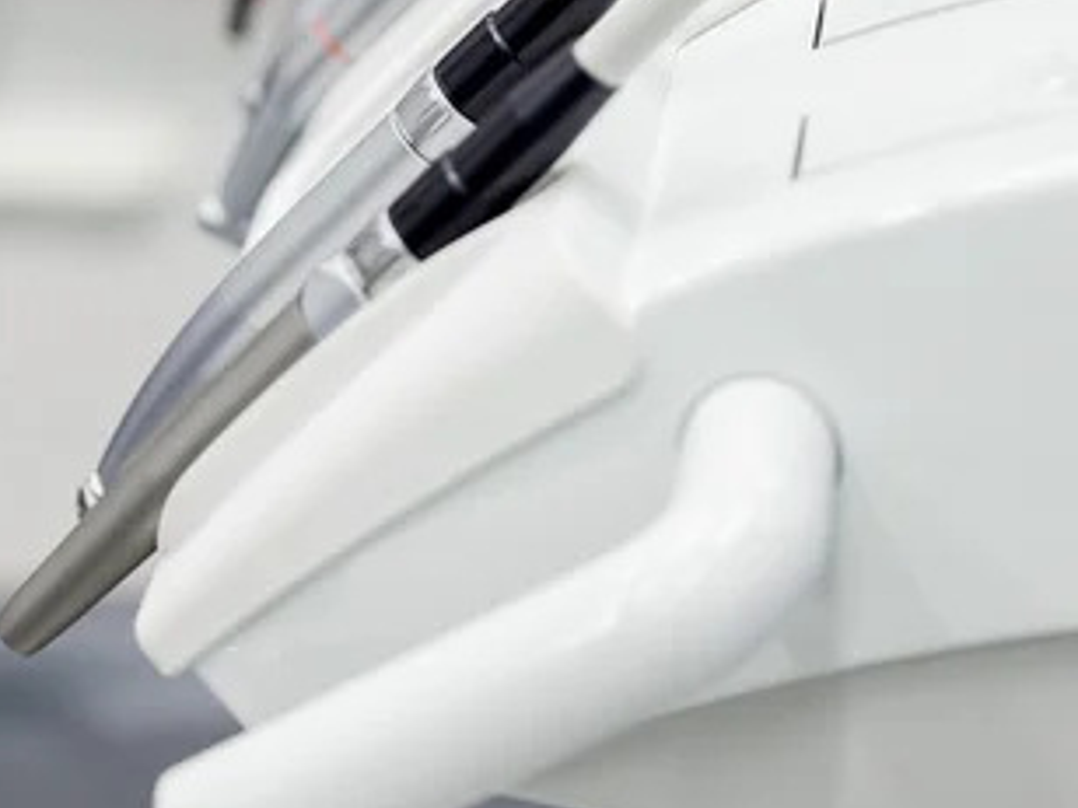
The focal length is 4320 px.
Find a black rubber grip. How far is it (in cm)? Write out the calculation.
Pixel: (498, 159)
Opposite edges: (404, 243), (593, 78)
Size in the image = sqrt((593 - 404)^2 + (243 - 78)^2) = 251 px
True size: about 4.5 cm
Depth = focal length * true size / size in the image = 4320 * 4.5 / 251 = 77.5 cm
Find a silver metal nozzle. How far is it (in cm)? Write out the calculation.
Pixel: (145, 494)
Opposite edges: (12, 648), (302, 313)
Size in the image = sqrt((302 - 12)^2 + (648 - 313)^2) = 443 px
True size: about 8.3 cm
Depth = focal length * true size / size in the image = 4320 * 8.3 / 443 = 80.9 cm
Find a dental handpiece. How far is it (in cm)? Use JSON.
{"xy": [355, 190], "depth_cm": 81.8}
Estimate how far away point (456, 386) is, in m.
0.75
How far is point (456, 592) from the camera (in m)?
0.76
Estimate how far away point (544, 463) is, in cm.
75.2
